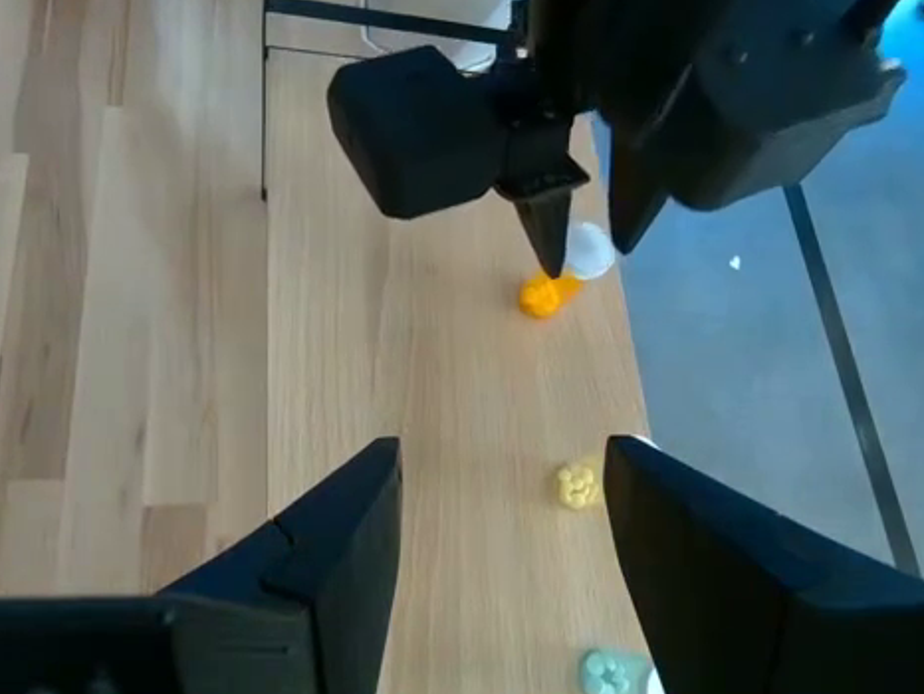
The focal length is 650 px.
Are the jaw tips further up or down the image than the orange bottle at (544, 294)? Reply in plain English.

The jaw tips are further down in the image.

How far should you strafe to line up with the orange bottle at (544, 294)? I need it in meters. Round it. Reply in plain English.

Something like 0.04 m right.

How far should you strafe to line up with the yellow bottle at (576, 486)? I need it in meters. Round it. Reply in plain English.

Something like 0.05 m right.

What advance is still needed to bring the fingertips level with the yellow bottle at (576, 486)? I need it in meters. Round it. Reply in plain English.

That'd be 0.17 m.

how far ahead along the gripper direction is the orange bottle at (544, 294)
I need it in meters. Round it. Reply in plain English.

Estimated 0.23 m.

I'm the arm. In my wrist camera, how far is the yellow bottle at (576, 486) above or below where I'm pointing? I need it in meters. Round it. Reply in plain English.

Around 0.12 m down, I think.

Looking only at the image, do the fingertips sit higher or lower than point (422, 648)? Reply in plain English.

In the image, the fingertips appear higher than point (422, 648).

